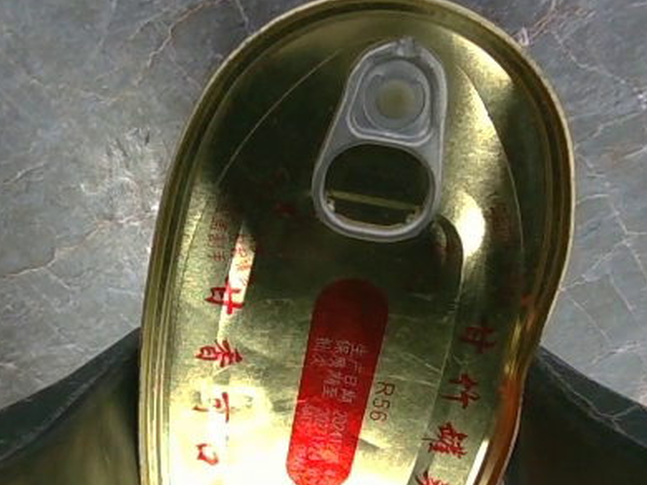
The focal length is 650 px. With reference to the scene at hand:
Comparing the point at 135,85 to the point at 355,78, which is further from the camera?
the point at 135,85

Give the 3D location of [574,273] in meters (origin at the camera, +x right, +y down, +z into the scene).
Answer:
(0.062, 0.008, 0.158)

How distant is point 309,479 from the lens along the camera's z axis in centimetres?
13.1

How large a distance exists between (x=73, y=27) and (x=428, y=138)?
8.1 centimetres

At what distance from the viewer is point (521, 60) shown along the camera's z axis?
104mm

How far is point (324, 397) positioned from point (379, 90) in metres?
0.059

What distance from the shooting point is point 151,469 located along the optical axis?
12.8 centimetres

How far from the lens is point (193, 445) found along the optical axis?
12.7cm

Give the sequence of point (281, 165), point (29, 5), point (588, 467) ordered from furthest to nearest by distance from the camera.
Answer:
1. point (29, 5)
2. point (281, 165)
3. point (588, 467)

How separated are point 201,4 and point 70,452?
0.091 m

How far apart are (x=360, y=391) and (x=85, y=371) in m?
0.051

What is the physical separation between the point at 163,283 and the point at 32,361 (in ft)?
0.247

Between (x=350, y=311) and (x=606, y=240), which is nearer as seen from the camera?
(x=350, y=311)

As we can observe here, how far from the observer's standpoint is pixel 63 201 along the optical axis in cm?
15.3

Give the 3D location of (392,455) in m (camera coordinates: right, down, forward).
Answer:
(0.014, 0.043, 0.129)

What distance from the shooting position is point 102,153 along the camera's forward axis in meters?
0.148

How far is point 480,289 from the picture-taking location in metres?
0.116

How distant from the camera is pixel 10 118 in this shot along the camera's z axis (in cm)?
14.6

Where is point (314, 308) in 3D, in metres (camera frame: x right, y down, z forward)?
(-0.002, 0.012, 0.119)

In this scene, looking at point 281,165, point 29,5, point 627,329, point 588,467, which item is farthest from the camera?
point 627,329

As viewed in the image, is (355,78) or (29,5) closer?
(355,78)

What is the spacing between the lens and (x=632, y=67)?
0.139 m
